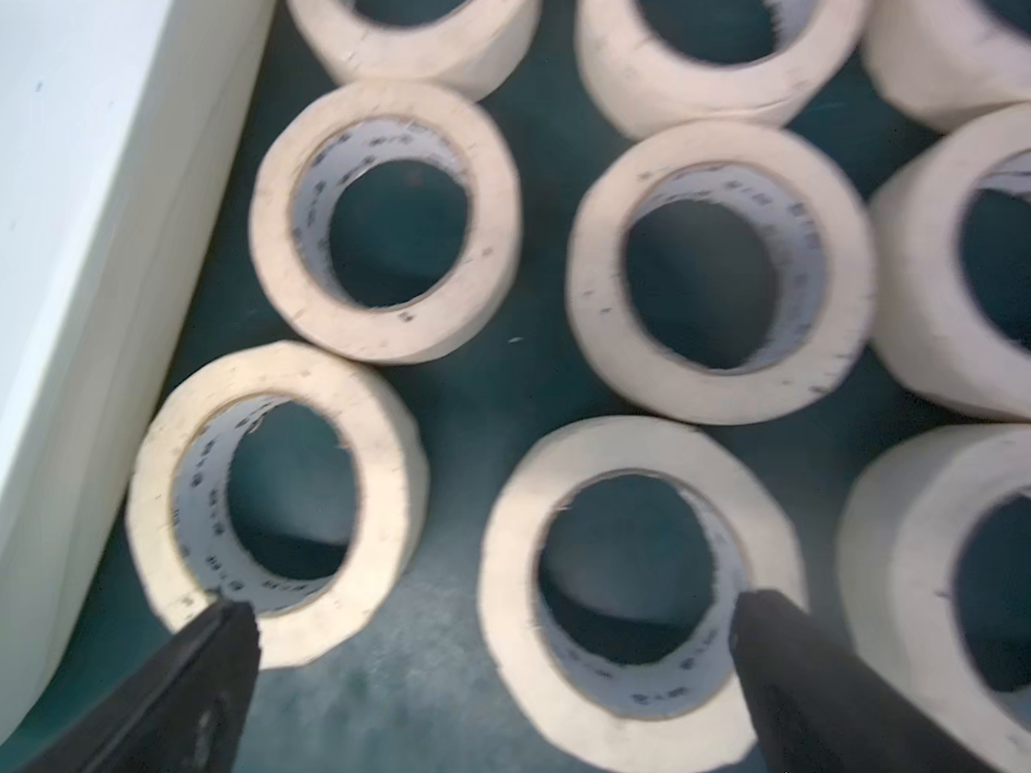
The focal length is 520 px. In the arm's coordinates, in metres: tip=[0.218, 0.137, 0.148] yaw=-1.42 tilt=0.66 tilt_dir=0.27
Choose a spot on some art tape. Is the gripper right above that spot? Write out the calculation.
Art tape: pixel (600, 286)
Going straight down, the gripper lands at: (509, 549)
Gap right in the image: about 0.037 m
Gap up in the image: about 0.098 m
Image right, in the arm's axes = (cos(yaw), sin(yaw)) = (cos(-1.42), sin(-1.42)) = (0.150, -0.989)
Image up, in the arm's axes = (-sin(yaw), cos(yaw)) = (0.989, 0.150)
Move = gap right * image right + gap up * image up = 0.037 * (0.150, -0.989) + 0.098 * (0.989, 0.150) = (0.102, -0.022) m
New position = tip + move = (0.218, 0.137) + (0.102, -0.022) = (0.320, 0.115) m
Length of the move = sqrt(0.102^2 + (-0.022)^2) = 0.104 m
Lined up (within 0.02 m)? 0.104 >= 0.02, so no
